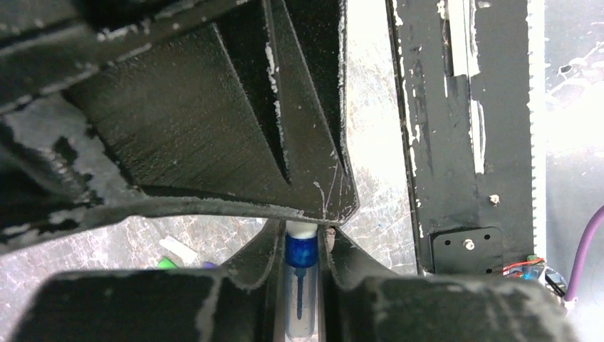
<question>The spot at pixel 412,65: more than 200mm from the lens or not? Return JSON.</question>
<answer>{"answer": true}</answer>
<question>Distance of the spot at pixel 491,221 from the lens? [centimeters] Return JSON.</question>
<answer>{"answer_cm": 31.7}</answer>
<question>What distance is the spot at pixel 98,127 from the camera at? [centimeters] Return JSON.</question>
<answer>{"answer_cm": 4.8}</answer>
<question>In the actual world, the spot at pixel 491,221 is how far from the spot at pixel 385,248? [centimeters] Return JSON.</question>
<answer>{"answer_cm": 11.1}</answer>
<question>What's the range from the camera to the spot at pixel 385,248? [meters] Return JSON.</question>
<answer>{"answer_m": 0.335}</answer>
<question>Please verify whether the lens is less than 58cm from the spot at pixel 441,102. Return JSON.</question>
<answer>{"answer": true}</answer>
